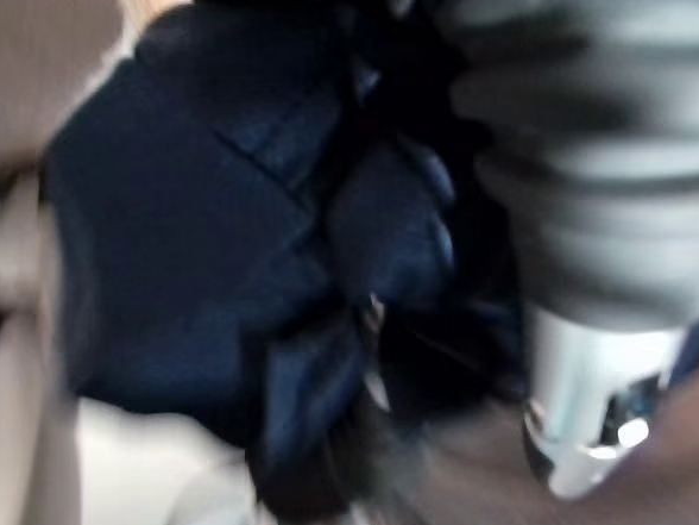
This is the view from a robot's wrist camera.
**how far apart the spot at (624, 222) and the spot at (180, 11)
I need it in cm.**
My estimate is 11.0 cm.

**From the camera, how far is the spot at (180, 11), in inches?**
3.8 in.

